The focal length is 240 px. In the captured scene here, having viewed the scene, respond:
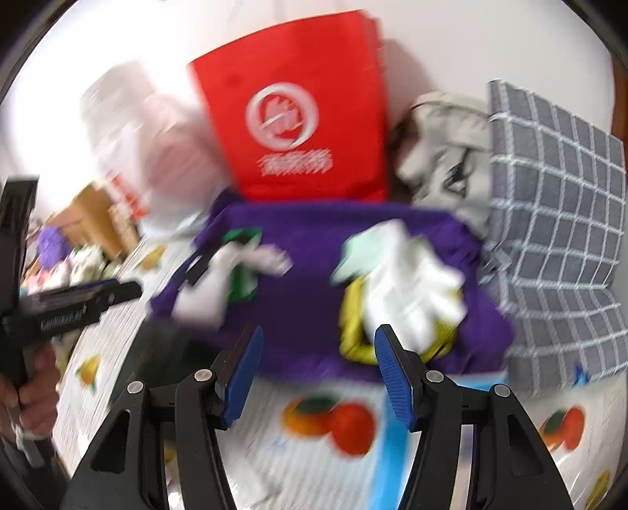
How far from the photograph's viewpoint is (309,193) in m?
0.322

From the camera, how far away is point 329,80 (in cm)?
19.8

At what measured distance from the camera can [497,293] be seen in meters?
0.186

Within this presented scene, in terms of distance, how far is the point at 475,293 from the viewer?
197 mm

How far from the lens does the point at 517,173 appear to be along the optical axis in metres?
0.154

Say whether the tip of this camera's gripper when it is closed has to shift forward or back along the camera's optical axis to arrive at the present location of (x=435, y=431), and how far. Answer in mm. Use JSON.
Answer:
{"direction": "back", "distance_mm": 82}

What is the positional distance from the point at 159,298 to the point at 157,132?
0.236 m

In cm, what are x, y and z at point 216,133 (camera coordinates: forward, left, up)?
(28.7, 14.8, 19.2)

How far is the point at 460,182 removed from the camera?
236 millimetres

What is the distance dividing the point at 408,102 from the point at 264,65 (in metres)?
0.216

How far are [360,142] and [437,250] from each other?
14.9 centimetres

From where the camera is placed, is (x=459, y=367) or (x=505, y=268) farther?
(x=505, y=268)

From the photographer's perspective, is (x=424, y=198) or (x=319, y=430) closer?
(x=319, y=430)

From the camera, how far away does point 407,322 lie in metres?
0.163

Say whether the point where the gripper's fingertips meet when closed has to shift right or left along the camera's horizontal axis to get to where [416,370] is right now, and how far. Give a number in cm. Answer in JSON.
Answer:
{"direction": "right", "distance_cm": 3.3}

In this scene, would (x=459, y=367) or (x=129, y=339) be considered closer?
(x=459, y=367)

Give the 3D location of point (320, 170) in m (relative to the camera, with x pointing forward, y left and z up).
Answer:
(0.291, -0.001, 0.122)

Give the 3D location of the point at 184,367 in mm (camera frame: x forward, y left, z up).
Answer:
(177, 120, -89)

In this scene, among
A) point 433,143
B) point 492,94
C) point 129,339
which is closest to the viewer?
point 492,94

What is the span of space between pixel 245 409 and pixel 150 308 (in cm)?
16.3

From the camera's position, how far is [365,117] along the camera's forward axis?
223 mm

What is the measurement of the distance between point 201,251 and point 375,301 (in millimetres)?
238

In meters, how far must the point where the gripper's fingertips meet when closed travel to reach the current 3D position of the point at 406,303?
0.074

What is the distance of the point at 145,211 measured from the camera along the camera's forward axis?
0.308m

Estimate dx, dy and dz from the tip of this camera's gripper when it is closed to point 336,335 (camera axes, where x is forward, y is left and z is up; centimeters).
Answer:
(9.4, -1.5, -2.8)

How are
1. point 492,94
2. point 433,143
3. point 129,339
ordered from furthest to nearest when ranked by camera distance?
1. point 129,339
2. point 433,143
3. point 492,94

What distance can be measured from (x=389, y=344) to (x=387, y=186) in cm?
25.4
